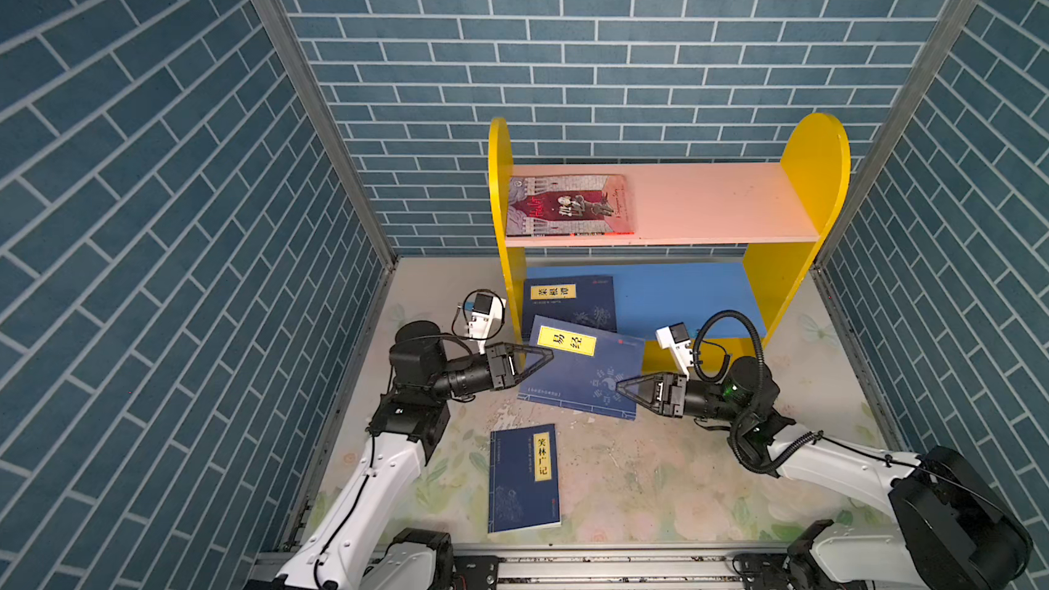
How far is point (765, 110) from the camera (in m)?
0.968
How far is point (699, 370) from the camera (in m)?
0.727
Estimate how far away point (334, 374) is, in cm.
102.1
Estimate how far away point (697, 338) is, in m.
0.725
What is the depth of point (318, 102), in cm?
93.3
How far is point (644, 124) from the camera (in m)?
0.987
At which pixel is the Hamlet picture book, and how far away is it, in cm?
(553, 205), 73.8 cm
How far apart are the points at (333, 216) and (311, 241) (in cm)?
11.6
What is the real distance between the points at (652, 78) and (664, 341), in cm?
54.5
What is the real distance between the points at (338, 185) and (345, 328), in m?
0.336
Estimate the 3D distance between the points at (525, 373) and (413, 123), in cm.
65.3
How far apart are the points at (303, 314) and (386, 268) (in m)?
0.396
